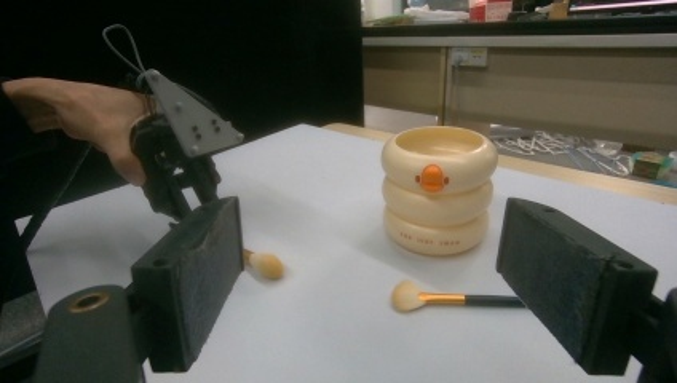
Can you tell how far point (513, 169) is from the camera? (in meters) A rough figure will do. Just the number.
0.47

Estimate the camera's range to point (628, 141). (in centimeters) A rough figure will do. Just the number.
141

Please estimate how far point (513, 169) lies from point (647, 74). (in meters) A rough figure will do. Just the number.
1.31

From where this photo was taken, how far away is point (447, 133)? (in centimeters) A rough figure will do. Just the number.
35

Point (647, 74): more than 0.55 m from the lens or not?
yes

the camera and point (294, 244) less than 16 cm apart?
no

